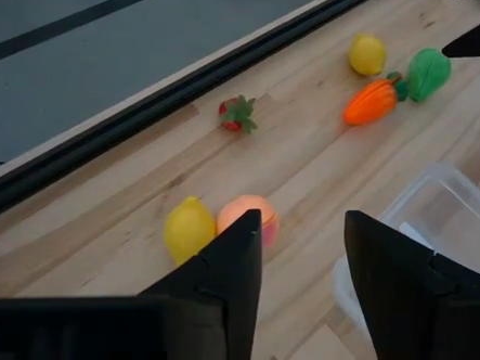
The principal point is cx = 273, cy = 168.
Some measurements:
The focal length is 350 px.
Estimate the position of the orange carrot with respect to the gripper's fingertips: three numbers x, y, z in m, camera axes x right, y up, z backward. (0.100, 0.090, -0.276)
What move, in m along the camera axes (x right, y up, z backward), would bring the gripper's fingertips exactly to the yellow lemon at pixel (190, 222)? (-0.078, -0.025, -0.175)
